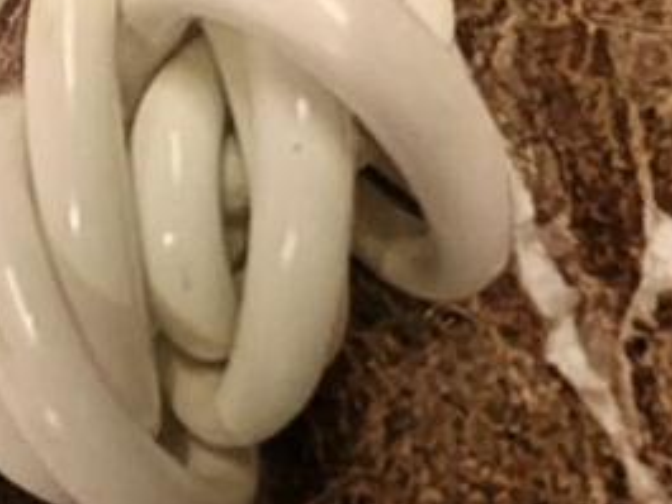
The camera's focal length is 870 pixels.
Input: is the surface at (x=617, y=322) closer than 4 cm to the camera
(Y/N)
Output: N
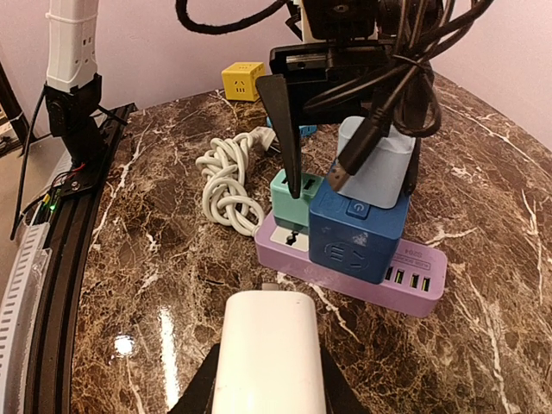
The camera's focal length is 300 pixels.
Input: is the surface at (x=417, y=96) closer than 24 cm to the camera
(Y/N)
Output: Y
